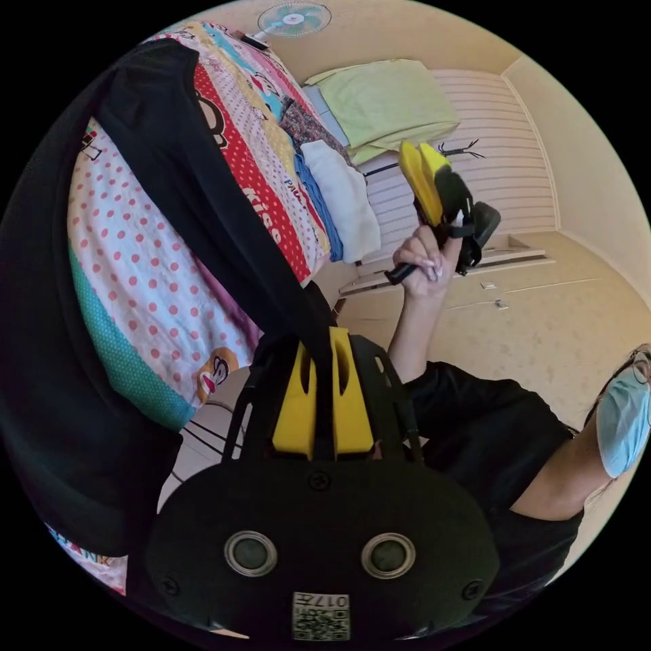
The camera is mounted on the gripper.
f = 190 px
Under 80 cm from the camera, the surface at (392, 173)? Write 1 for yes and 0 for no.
0

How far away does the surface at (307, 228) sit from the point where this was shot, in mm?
About 333 mm from the camera.

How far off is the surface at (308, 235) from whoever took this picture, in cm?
I'd estimate 33.6 cm.

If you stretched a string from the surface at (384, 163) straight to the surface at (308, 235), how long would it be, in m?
That's roughly 1.922 m.

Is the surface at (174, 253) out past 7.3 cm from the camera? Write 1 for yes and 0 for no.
1

